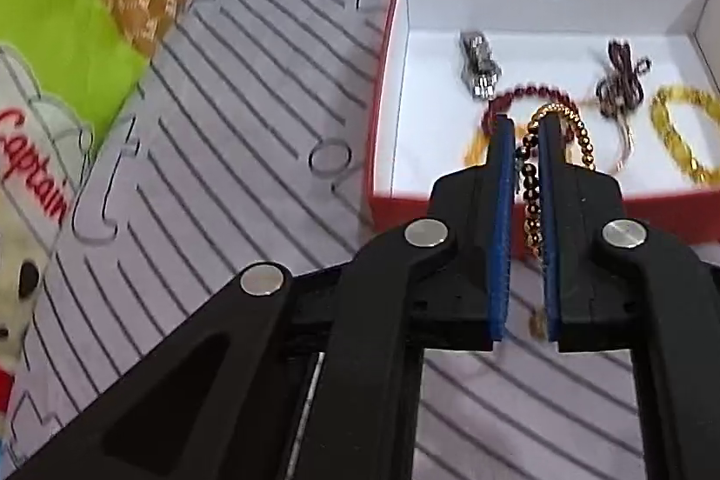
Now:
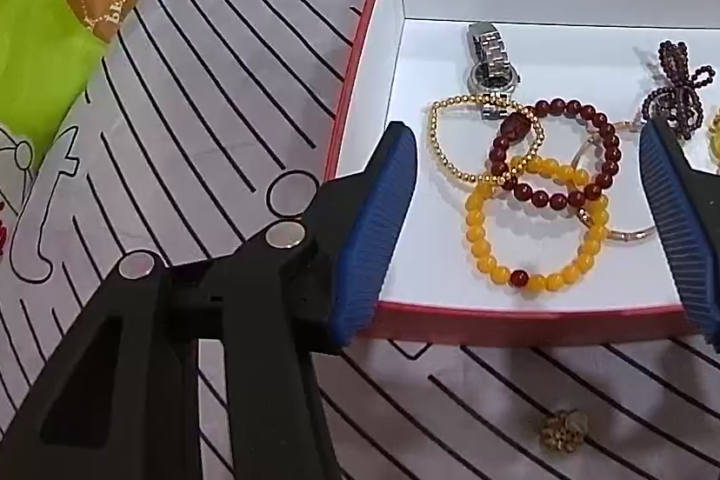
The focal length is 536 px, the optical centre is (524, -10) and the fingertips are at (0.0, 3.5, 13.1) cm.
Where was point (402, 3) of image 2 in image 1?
[408, 17]
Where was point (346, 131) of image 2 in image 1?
[380, 114]
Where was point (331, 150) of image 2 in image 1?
[370, 128]
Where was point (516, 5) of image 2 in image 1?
[496, 17]
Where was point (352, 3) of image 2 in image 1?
[365, 18]
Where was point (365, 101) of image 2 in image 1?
[390, 90]
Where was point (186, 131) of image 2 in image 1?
[235, 115]
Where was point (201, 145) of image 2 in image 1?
[249, 125]
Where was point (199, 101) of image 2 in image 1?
[245, 92]
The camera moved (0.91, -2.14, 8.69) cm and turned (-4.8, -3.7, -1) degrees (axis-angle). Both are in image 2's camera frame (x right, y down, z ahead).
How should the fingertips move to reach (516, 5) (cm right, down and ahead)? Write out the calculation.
Same point in image 1: (496, 17)
Lens distortion: small
Corrected for the turn = (496, 17) rotated by (4.8, 3.7, 1) degrees = (531, -28)
Shift in y = -28 - 5 = -33 px
Pixels from centre = -28 - (-10) = -18 px
Depth = (focal length * move down - pixels from centre * move ahead) / shift = (536 * (-2.14) - (-18) * 8.69) / (-33) = (-1147.04 - (-156.42)) / (-33) = -990.62 / (-33) = 30.0 cm
Right of the camera = (x - centre x) * depth / focal length = (516 - 524) * 30.0 / 536 = -0.4 cm
Down from the camera = (y - centre y) * depth / focal length = (5 - (-10)) * 30.0 / 536 = 0.8 cm
Offset = (right, down, depth) - fingertips = (-0.4, 0.8, 30.0) - (0.0, 3.5, 13.1) = (-0.4, -2.7, 16.9) cm
Between the fingers? no
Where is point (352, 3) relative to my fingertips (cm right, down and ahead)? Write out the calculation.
Same point in image 1: (365, 18)
Lens distortion: small
Corrected for the turn = (365, 18) rotated by (4.8, 3.7, 1) degrees = (402, -29)
Shift in x = 402 - 352 = 50 px
Pixels from centre = 402 - 524 = -122 px
Depth = (focal length * move right - pixels from centre * move ahead) / shift = (536 * 0.91 - (-122) * 8.69) / 50 = (487.76 - (-1060.18)) / 50 = 1547.94 / 50 = 31.0 cm
Right of the camera: about -10.3 cm
Down from the camera: about 0.8 cm
Offset = (right, down, depth) - fingertips = (-10.3, 0.8, 31.0) - (0.0, 3.5, 13.1) = (-10.3, -2.7, 17.9) cm
Between the fingers? no
